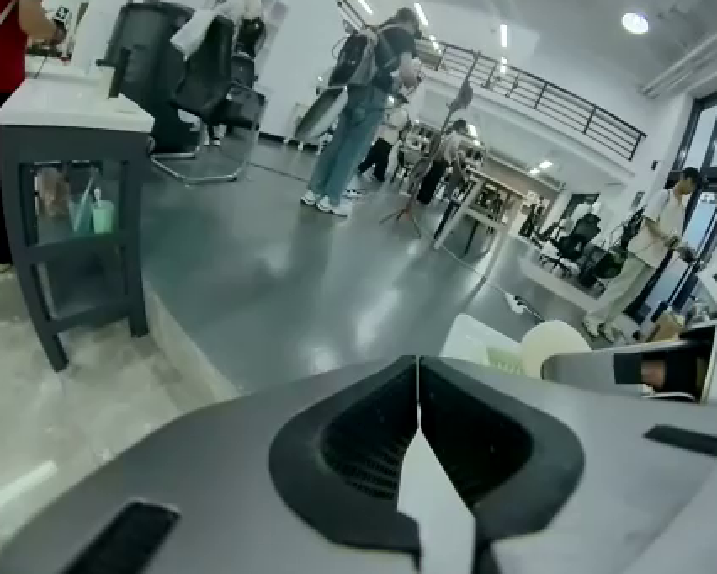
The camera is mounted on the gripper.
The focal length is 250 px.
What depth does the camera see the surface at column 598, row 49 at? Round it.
230 centimeters.
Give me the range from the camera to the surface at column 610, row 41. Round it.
194 centimeters.
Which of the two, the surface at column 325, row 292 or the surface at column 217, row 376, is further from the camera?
The surface at column 325, row 292.
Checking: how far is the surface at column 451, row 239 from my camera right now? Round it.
255 centimeters.
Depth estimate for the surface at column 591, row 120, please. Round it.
319 centimeters.
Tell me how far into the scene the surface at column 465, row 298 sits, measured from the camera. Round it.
152 centimeters.
